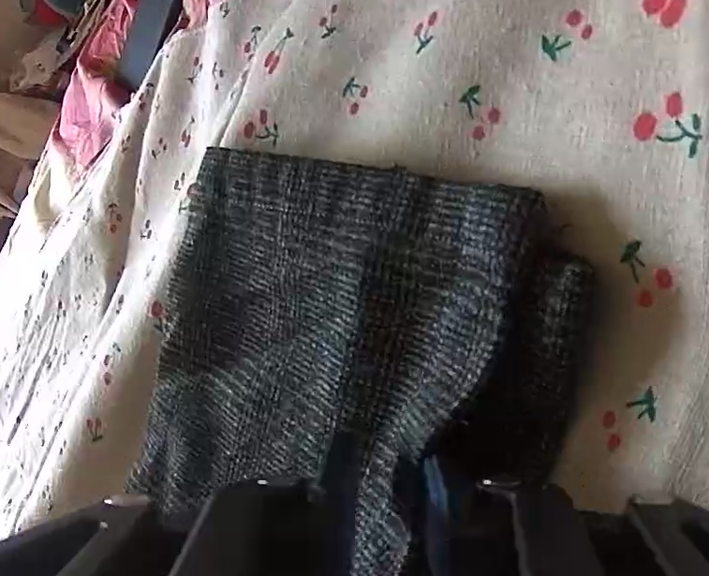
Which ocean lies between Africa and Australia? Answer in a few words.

The Indian Ocean

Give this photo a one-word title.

Fabric

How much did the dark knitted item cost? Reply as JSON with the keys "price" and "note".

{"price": null, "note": "The photo doesn't show what it cost, so I can't tell."}

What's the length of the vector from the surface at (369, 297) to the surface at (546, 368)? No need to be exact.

I get 4 cm.

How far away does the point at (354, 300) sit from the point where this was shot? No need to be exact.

Around 16 cm.

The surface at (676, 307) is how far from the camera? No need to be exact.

Close to 12 cm.

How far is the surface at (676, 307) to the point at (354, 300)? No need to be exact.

Straight line: 7 cm.

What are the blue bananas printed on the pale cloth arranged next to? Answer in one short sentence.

The pale cloth has no blue bananas; its print is of small red fruit with green stems and leaves.

